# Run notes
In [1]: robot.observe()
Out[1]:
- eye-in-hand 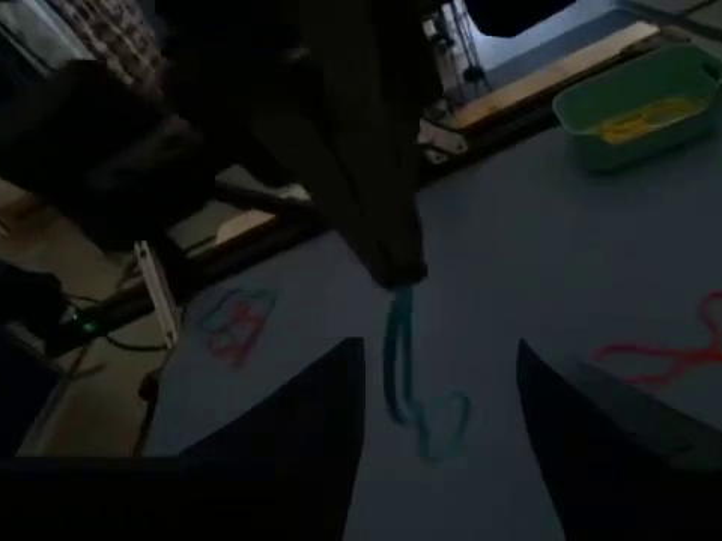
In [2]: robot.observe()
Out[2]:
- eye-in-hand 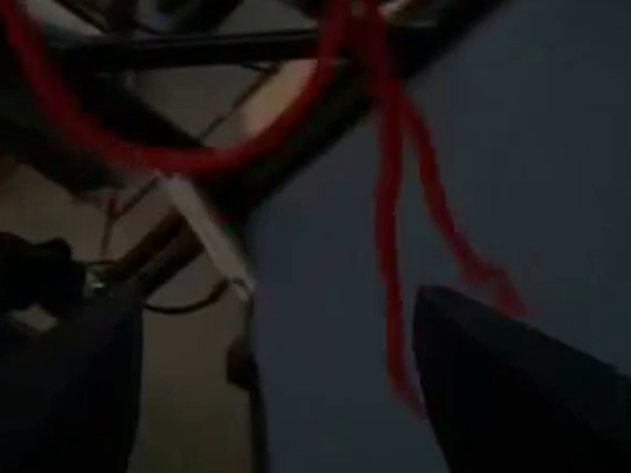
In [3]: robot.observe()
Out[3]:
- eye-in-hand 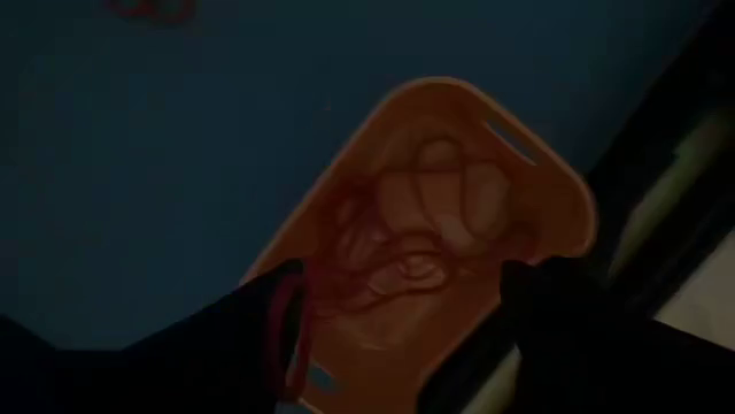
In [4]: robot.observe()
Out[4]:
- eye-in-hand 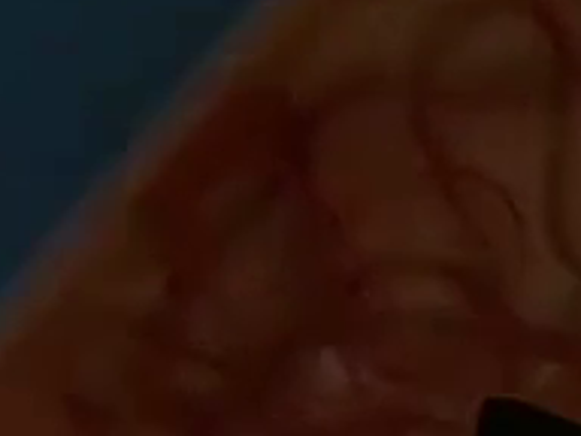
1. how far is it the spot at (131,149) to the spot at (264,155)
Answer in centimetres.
roughly 3.0 cm
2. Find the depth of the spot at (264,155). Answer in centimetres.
The spot at (264,155) sits about 19.7 cm away.
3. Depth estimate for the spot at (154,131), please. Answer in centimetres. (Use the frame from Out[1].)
Close to 16.8 cm.
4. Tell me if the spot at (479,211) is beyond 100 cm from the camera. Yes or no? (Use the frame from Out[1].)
No
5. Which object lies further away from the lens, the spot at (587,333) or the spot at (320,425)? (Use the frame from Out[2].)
The spot at (320,425) lies farther out.
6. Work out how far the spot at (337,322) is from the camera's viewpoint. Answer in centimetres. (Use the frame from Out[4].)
The depth is 20.6 cm.
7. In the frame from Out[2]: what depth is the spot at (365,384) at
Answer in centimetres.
Around 45.7 cm.
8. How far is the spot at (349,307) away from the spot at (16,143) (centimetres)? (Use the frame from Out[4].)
roughly 7.8 cm
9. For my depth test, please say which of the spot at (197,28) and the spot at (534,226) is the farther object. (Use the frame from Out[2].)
The spot at (197,28) is farther.
